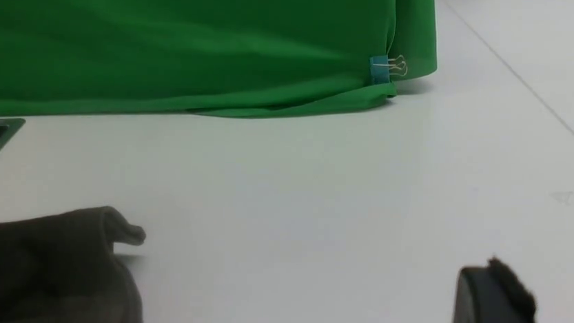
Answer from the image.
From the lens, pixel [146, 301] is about 0.385 m away.
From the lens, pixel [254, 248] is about 0.428 m away.
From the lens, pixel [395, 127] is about 0.590 m away.
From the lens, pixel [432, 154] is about 0.538 m away.
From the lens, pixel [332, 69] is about 0.642 m away.
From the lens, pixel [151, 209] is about 0.479 m away.
